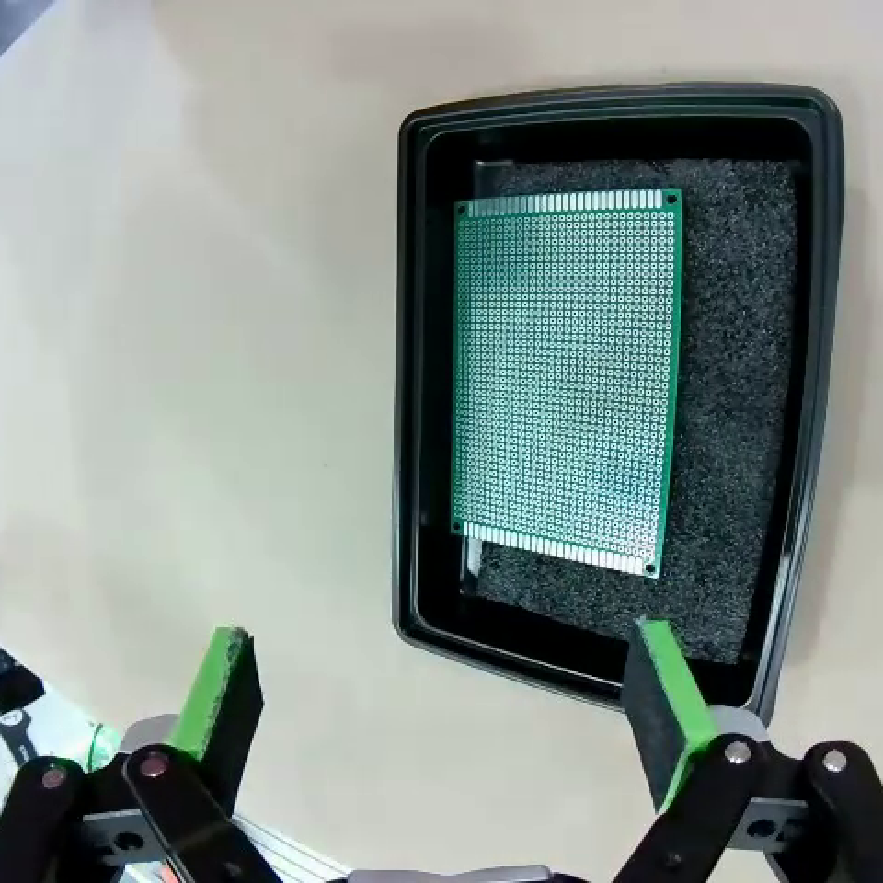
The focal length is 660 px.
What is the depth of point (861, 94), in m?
0.143
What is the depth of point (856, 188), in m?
0.152
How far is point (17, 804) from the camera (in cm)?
8.0
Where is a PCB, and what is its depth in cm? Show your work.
Location: (567, 376)
Endpoints: (564, 559), (568, 194)
Size in the image = sqrt((568 - 564)^2 + (559 - 194)^2) = 365 px
Actual size ≈ 12.1 cm
Distance = focal length * actual size / size in the image = 660 * 12.1 / 365 = 21.9 cm
